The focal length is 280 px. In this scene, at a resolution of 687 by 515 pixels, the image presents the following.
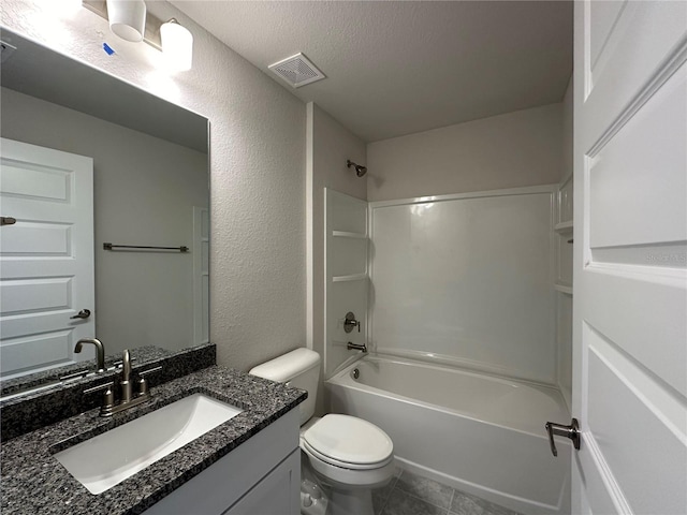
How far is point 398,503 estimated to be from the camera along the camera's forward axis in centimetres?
160

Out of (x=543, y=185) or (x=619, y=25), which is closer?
(x=619, y=25)

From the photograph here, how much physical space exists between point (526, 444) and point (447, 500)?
555 millimetres

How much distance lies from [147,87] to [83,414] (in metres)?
1.22

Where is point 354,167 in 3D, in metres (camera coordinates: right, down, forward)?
(0.10, -0.78, 2.49)

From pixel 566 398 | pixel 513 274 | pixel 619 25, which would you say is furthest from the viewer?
pixel 513 274

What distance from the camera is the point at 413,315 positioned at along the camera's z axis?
2500 millimetres

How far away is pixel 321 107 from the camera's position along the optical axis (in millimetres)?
2057

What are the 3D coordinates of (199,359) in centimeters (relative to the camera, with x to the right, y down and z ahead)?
(-66, 47, 129)

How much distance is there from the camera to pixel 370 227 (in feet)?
8.86

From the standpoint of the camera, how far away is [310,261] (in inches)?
77.8

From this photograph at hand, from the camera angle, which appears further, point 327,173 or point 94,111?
point 327,173

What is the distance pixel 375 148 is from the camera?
270cm

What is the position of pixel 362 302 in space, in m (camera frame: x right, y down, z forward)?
(0.17, 0.41, 2.59)

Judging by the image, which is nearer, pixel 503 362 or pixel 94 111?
pixel 94 111

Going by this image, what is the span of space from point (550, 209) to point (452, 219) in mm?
655

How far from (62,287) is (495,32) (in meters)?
2.07

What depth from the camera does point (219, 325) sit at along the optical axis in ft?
4.66

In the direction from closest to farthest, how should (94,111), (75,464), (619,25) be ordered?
(619,25) → (75,464) → (94,111)

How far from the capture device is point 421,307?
2.47m

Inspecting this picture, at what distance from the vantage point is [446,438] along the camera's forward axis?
66.9 inches

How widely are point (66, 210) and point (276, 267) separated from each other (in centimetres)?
98

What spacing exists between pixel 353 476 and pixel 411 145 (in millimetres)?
2415
